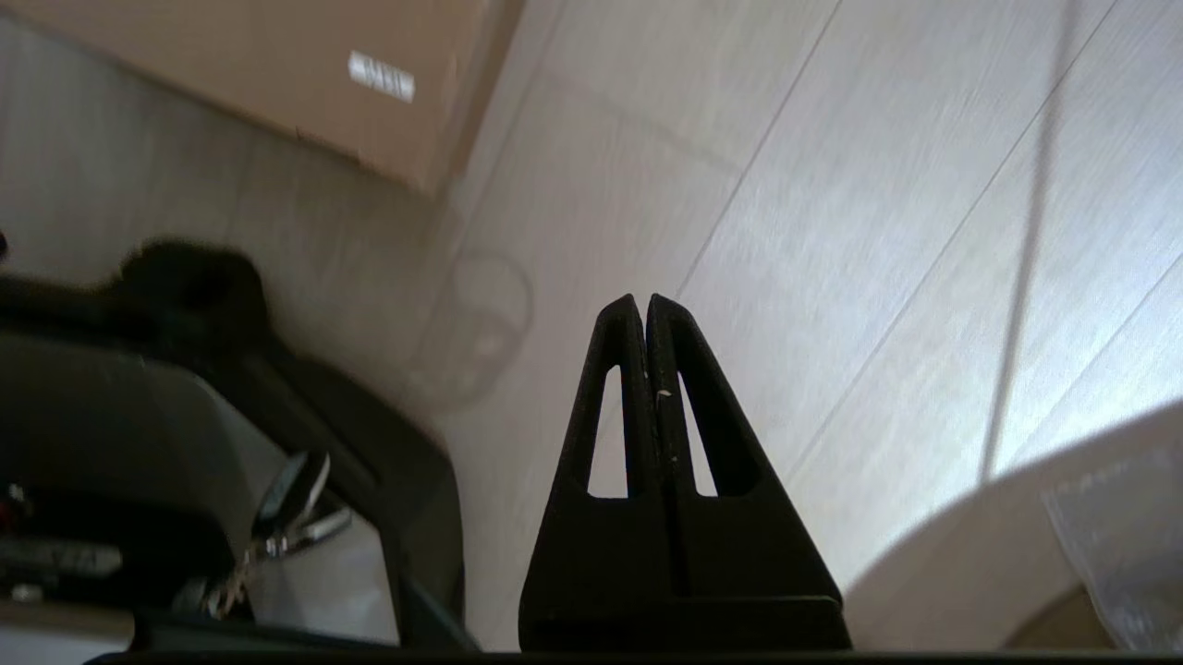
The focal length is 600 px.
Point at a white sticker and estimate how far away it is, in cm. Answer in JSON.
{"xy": [371, 72], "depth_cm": 36.3}
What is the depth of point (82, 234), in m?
0.564
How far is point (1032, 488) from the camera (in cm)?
63.8
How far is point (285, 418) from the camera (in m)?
0.367
